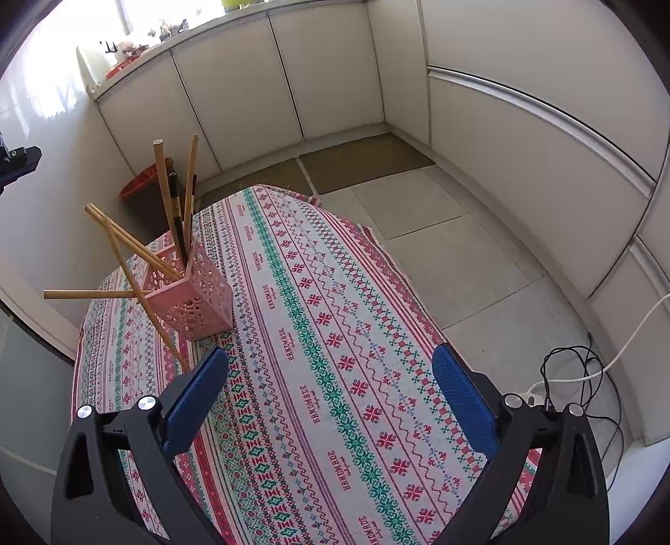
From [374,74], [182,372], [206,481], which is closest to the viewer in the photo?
[206,481]

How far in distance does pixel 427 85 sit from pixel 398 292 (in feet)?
2.540

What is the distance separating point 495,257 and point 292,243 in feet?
1.771

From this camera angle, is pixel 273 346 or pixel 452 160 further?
pixel 452 160

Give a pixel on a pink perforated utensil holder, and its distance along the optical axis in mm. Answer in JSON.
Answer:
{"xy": [197, 289], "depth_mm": 234}

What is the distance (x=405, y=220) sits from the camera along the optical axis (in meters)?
0.730

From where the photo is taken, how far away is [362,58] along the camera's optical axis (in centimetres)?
80.2

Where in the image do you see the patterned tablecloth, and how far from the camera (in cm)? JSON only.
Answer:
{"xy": [335, 335], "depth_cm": 26.6}

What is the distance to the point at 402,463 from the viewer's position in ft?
0.569

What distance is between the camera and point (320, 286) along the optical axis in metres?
0.309

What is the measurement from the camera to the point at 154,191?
0.739 m

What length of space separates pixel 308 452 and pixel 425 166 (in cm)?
100.5

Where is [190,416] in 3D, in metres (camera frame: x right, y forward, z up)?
(-0.050, 0.072, -0.049)

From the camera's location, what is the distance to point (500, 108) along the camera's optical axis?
0.418 m

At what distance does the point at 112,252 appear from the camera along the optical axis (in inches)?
26.33

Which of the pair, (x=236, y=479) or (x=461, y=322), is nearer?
(x=236, y=479)

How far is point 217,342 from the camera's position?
11.33 inches

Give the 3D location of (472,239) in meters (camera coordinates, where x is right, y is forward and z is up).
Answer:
(0.394, 0.639, 0.106)

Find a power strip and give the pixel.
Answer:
(578, 377)

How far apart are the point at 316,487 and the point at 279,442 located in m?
0.057
